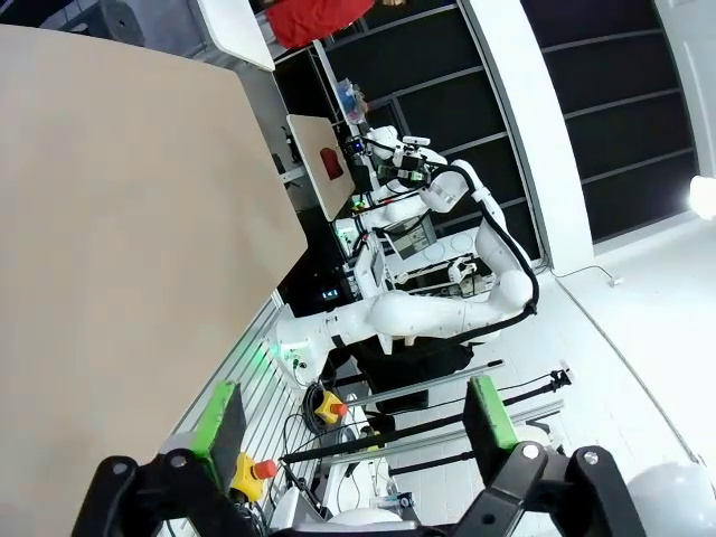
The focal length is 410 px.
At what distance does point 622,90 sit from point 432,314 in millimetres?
4863

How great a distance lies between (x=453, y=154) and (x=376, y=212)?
2987 millimetres

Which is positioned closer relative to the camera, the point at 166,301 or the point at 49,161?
the point at 49,161

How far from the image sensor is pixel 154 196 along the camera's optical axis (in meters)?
0.59

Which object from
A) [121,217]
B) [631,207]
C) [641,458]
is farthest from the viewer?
[631,207]

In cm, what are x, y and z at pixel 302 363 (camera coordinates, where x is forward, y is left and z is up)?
(113.5, 15.7, -25.2)

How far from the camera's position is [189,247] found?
645 mm

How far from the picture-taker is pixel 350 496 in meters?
1.17

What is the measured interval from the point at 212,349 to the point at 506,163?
486.3cm

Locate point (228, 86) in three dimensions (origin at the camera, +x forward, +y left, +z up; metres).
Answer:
(0.996, 0.354, 0.517)

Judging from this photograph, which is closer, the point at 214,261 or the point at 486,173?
the point at 214,261

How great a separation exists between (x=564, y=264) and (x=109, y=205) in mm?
5291

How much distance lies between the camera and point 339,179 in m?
2.61

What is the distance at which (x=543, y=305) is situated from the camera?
4.54 metres

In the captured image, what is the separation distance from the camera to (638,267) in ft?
13.61

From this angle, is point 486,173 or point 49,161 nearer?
point 49,161

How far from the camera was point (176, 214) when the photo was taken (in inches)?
24.88

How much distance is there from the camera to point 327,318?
1129mm

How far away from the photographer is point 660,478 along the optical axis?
2.267 feet

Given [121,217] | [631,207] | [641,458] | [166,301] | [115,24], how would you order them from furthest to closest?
[631,207], [641,458], [115,24], [166,301], [121,217]

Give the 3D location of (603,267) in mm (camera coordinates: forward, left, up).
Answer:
(4522, -3137, 87)

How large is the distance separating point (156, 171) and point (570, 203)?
494.1cm

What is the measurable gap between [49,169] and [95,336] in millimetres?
211
